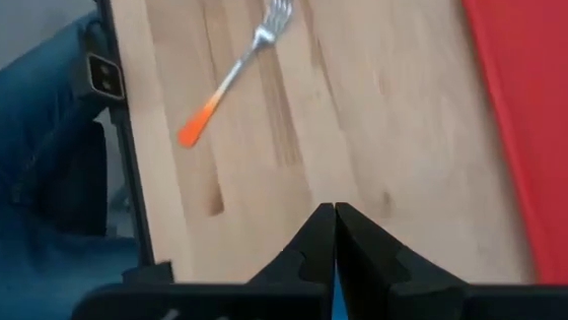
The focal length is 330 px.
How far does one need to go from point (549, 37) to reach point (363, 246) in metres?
0.349

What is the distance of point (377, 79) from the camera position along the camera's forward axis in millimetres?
329

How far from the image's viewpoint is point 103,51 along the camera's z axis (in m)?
0.389

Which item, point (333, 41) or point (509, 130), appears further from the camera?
point (333, 41)

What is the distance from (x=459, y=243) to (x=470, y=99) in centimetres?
13.9

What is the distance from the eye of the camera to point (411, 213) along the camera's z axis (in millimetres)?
311

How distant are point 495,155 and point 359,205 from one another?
5.37 inches

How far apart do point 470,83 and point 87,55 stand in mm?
395

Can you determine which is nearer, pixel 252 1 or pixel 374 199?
pixel 374 199

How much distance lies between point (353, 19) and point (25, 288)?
59.5 cm

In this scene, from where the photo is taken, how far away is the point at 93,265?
1.685 feet

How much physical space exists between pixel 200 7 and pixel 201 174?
194 millimetres

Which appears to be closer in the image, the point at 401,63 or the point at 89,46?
the point at 401,63

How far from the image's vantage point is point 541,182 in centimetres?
28.5

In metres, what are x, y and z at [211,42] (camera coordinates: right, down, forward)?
(-0.082, -0.135, 0.377)

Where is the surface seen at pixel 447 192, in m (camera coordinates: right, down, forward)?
(0.157, 0.031, 0.305)

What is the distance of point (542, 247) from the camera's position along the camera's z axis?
0.878 feet

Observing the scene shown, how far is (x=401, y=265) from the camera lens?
0.062 meters

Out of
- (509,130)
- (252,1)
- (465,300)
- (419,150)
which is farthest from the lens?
(252,1)

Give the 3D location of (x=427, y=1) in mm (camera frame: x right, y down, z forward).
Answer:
(146, -161, 322)

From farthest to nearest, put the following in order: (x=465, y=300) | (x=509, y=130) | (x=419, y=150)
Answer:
(x=419, y=150) → (x=509, y=130) → (x=465, y=300)

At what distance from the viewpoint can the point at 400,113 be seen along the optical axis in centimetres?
32.1

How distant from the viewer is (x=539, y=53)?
0.962 feet
